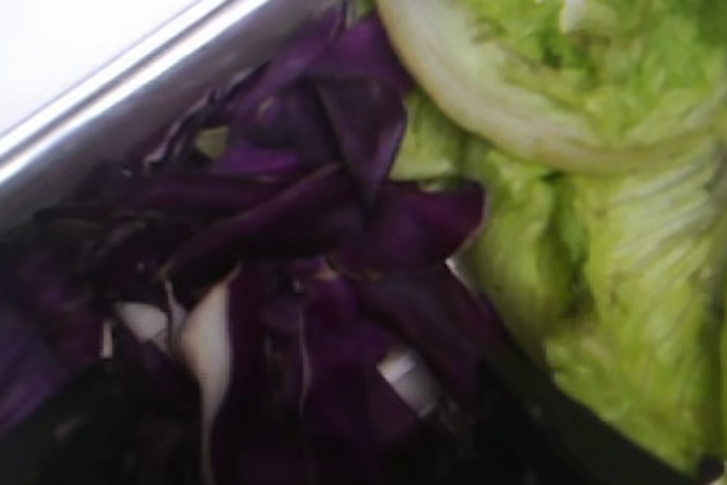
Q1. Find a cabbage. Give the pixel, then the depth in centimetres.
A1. (285,317), 13.7 cm

